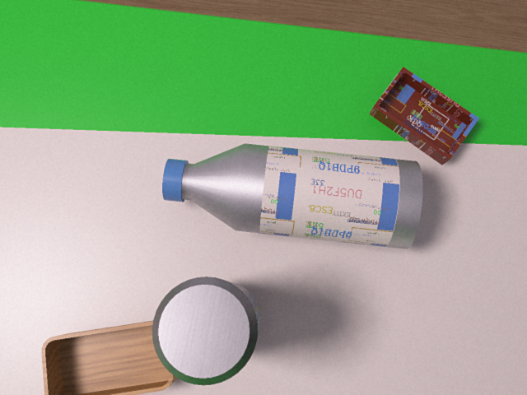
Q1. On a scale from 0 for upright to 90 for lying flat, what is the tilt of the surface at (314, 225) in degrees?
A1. ~37°

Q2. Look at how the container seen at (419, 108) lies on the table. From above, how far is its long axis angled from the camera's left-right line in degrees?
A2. ~37°

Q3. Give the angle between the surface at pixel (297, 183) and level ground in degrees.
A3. ~0°

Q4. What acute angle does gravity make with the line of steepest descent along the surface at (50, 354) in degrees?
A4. ~0°

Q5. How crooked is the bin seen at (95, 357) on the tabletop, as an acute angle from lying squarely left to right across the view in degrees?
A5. ~8°

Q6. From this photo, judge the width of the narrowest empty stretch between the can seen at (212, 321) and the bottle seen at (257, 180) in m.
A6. ~0.036 m

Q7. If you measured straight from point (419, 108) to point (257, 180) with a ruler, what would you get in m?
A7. ~0.155 m

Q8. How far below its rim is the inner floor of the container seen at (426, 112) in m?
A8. ~0.015 m

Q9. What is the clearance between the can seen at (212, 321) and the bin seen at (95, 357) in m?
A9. ~0.011 m

